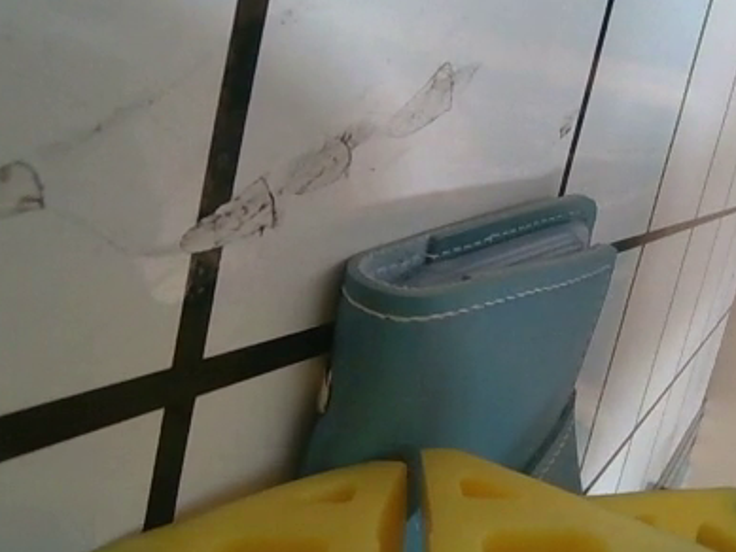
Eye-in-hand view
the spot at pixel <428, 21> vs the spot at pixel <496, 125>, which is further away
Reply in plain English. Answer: It would be the spot at pixel <496, 125>.
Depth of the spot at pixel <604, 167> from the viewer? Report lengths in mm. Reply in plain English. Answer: 171 mm or so.
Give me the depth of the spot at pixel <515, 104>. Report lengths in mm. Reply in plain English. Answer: Approximately 117 mm.
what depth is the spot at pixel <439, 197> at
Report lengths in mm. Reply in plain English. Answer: It's 104 mm away.
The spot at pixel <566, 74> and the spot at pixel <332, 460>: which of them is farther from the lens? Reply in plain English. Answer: The more distant is the spot at pixel <566, 74>.
